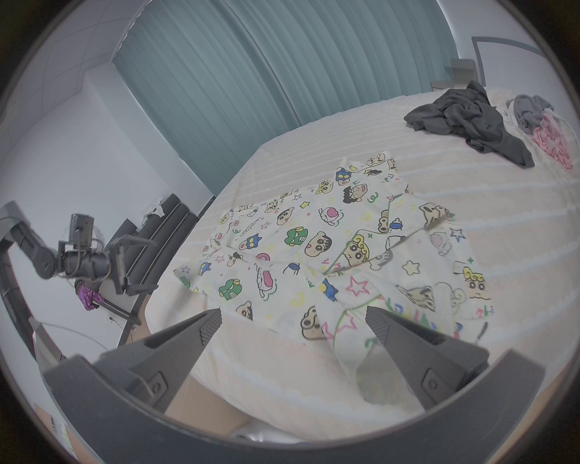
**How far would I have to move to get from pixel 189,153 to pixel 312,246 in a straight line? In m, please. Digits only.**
2.3

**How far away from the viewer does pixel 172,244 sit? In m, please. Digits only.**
1.6

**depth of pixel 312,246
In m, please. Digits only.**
0.3

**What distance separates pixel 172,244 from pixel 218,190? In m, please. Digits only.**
1.1

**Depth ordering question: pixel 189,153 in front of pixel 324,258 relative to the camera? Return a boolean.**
False

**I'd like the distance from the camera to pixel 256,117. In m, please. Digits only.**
1.4

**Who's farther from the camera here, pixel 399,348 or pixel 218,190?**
pixel 218,190

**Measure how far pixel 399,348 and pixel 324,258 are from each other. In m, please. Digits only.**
0.2

